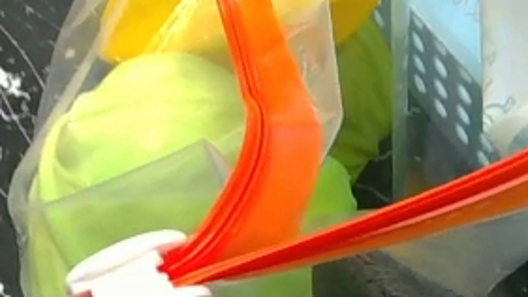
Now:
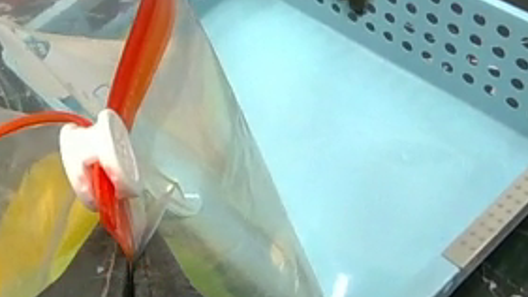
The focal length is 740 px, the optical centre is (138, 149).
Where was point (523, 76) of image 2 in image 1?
out of view
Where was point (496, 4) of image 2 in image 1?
out of view
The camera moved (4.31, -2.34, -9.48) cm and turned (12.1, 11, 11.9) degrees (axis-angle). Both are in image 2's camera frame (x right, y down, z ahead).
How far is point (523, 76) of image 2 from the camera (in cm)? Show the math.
In image 1: out of view, so can't triangulate
Estimated depth ≈ 40.8 cm
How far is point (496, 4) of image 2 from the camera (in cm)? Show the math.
In image 1: out of view, so can't triangulate
Estimated depth ≈ 39.5 cm
